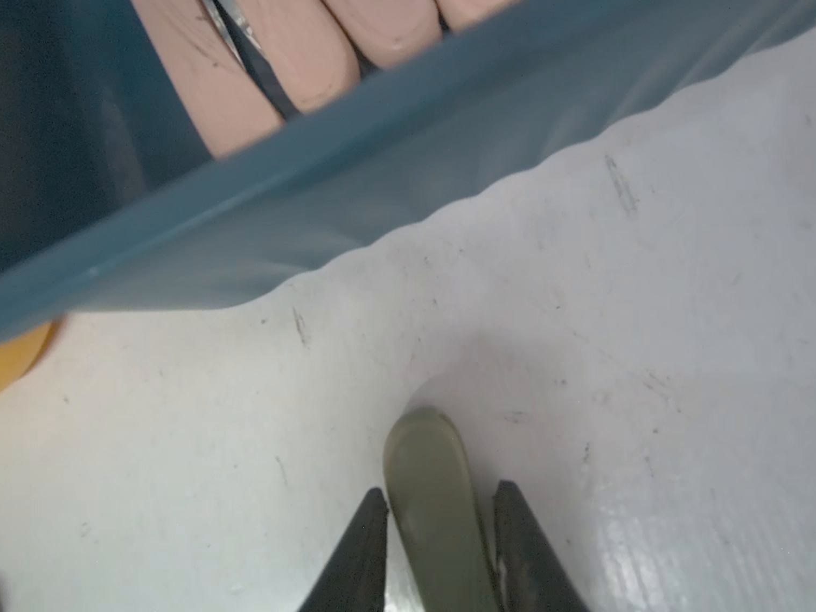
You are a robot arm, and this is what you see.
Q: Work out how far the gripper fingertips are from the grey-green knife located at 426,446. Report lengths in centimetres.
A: 1.6 centimetres
